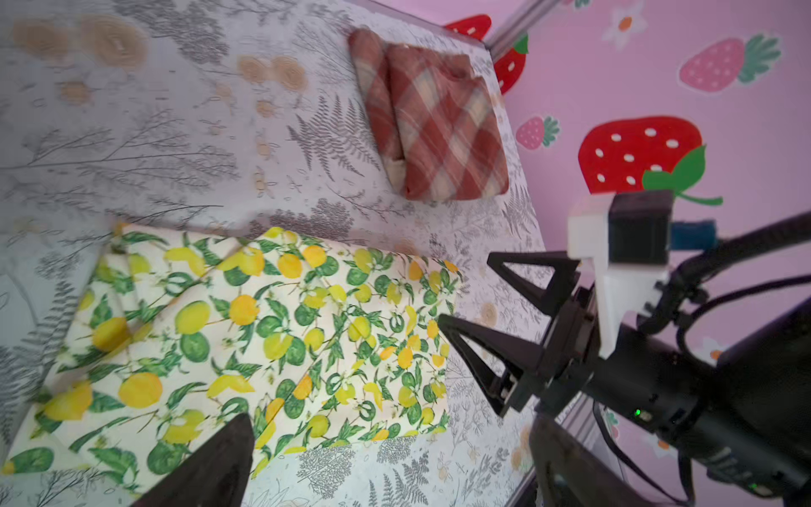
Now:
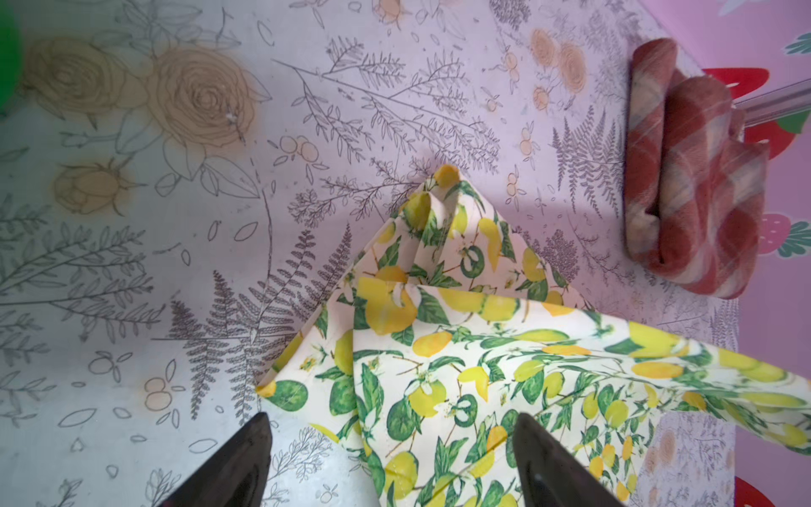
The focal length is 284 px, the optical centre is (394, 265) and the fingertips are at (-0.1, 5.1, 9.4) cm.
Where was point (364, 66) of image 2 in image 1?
[68, 144]
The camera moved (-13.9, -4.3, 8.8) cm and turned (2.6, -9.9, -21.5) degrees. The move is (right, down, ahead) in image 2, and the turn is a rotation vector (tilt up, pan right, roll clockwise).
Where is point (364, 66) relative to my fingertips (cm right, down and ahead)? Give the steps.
In image 1: (68, 144)
Lens distortion: small
Corrected for the turn = (68, 144) rotated by (-2.6, 9.9, 21.5) degrees = (219, 90)
Disparity in x = 219 - 364 = -145 px
Pixels from centre = 219 - 394 = -175 px
Depth = (focal length × move right - pixels from centre × move ahead) / disparity = (284 × (-13.9) - (-175) × 8.8) / (-145) = (-3947.6 - (-1540)) / (-145) = -2407.6 / (-145) = 16.6 cm
Right of the camera ≈ -1.7 cm
Down from the camera ≈ -10.9 cm
From the fingertips = (right, down, depth) - fingertips = (-1.7, -10.9, 16.6) - (-0.1, 5.1, 9.4) = (-1.6, -16.0, 7.2) cm
Is that point where the fingertips would close? no
